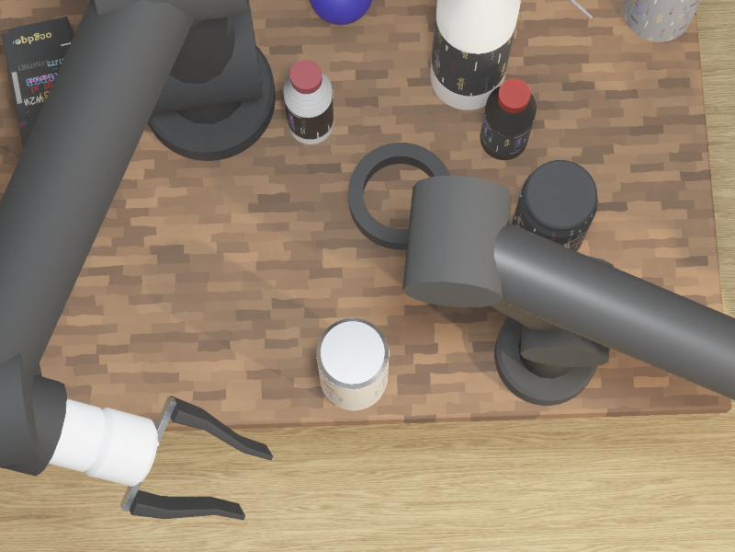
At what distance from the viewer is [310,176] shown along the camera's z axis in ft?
5.391

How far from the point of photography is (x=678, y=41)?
167.9 centimetres

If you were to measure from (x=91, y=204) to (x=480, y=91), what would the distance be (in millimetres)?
504

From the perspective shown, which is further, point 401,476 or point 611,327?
point 401,476

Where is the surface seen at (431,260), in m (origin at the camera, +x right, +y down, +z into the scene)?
(0.047, -0.011, 1.201)

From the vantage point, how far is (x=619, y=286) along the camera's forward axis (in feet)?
3.988

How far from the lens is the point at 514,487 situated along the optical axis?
2187 millimetres

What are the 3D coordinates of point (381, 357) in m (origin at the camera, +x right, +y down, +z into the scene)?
(0.013, 0.074, 1.471)

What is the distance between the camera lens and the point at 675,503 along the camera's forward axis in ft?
7.157

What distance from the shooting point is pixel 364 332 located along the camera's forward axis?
1.477 m

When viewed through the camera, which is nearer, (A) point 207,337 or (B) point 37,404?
(B) point 37,404

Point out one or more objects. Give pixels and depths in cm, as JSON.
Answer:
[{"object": "jar", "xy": [558, 203], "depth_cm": 148.9}, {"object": "can", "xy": [353, 363], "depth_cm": 147.0}]

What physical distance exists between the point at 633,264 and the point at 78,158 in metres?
0.623

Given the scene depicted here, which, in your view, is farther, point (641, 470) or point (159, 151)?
point (641, 470)

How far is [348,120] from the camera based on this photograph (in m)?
1.658

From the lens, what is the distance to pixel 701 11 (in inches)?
92.95

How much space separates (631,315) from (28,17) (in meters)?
0.786

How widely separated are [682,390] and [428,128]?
36.6 centimetres
